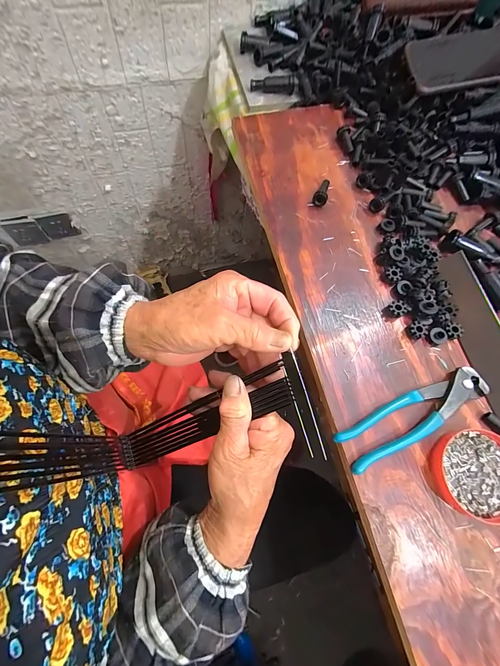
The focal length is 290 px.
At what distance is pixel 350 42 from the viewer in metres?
0.46

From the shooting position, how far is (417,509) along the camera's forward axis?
275 mm

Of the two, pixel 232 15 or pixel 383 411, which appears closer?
pixel 383 411

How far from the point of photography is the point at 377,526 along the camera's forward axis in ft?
0.88

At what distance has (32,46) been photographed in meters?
0.48

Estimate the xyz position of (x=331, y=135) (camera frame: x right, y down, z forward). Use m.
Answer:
(0.115, -0.284, 0.440)

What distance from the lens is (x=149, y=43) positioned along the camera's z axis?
517 mm

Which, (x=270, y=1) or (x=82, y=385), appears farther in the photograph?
(x=270, y=1)

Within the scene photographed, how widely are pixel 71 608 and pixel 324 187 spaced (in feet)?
1.53

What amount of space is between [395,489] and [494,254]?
0.31 metres

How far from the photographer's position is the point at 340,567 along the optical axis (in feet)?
2.80

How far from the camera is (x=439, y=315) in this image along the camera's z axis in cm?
33.3

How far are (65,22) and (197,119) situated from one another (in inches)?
10.23

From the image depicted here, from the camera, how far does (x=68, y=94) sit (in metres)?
0.55

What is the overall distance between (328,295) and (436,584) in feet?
0.94

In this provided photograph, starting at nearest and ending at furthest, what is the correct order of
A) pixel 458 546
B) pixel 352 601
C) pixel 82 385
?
pixel 82 385 → pixel 458 546 → pixel 352 601

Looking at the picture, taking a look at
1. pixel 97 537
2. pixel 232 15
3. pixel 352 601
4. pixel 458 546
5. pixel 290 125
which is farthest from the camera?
pixel 352 601

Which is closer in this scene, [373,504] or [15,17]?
[373,504]

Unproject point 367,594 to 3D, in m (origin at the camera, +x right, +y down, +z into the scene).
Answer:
(0.333, 0.751, 0.824)

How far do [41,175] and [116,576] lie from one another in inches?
32.47

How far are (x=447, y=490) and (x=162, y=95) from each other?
0.79 metres

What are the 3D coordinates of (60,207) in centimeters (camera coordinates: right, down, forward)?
(-50.9, -33.3, 76.2)

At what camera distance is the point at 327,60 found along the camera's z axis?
0.46 meters
